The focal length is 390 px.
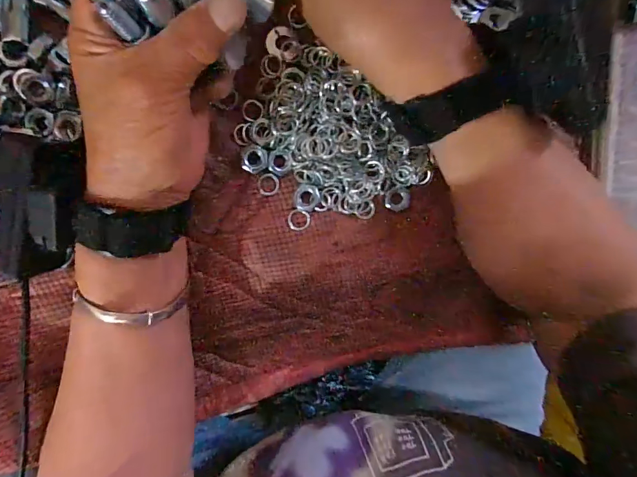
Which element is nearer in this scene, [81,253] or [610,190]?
[81,253]

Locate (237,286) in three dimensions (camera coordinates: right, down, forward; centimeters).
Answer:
(-5.5, 3.2, 25.9)

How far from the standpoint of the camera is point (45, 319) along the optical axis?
8.97 inches

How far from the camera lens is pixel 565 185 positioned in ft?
0.91

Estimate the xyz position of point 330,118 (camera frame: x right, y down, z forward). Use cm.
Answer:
(0.6, -7.4, 23.2)

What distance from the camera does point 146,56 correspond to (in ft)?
0.49

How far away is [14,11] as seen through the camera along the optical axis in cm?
19.5

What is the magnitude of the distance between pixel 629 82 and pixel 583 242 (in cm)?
10.7

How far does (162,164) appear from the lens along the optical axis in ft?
0.57

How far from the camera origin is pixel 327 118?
0.23 metres

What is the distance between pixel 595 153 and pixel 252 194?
0.761 feet

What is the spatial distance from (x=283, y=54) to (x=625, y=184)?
0.24 m

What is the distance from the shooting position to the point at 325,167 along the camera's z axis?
242mm

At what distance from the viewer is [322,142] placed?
0.24 meters

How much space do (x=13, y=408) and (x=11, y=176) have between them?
138 mm

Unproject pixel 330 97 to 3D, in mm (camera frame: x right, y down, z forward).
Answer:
(6, -86, 230)

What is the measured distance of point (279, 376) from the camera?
1.110ft

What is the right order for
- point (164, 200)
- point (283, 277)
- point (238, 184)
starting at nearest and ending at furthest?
point (164, 200) → point (238, 184) → point (283, 277)

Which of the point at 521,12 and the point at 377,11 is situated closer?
the point at 377,11

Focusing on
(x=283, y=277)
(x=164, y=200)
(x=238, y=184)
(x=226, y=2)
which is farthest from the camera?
(x=283, y=277)

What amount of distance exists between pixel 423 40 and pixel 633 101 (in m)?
0.17

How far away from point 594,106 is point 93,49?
0.972 ft
